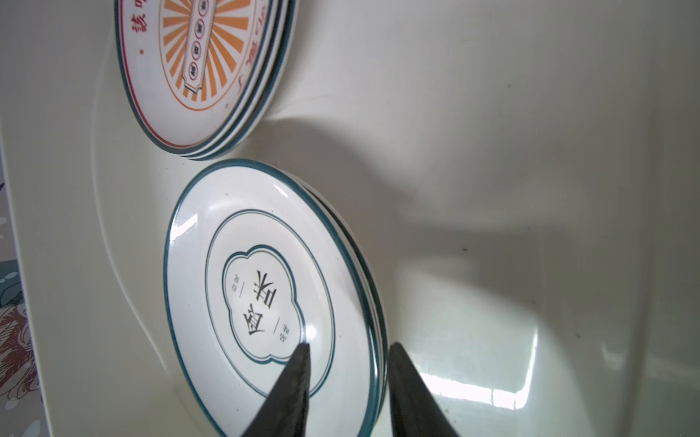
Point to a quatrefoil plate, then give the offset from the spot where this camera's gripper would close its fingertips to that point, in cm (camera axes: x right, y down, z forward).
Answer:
[265, 295], offset (-5.3, -0.1, 6.6)

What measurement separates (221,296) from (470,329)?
16.7 cm

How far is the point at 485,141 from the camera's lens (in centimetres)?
10.3

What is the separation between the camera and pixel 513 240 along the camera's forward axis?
10.4 centimetres

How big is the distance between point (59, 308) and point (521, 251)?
12.48 inches

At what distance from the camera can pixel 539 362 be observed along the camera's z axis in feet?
0.344

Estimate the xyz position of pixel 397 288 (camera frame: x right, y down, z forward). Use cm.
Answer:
(2.6, 3.7, 13.3)

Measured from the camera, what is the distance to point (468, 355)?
4.65 inches

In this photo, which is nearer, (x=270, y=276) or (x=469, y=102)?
(x=469, y=102)

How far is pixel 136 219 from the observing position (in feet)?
0.743

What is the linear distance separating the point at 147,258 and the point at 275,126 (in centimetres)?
18.4

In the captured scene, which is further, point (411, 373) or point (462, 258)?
point (462, 258)

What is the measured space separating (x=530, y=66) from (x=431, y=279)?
0.093 metres

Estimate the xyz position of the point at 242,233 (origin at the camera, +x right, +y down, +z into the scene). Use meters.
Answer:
(-0.070, 0.011, 0.162)

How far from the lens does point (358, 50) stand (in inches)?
4.92

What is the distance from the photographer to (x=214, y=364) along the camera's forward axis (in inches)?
7.46

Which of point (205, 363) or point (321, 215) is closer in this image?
point (321, 215)

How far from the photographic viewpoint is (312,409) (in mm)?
144
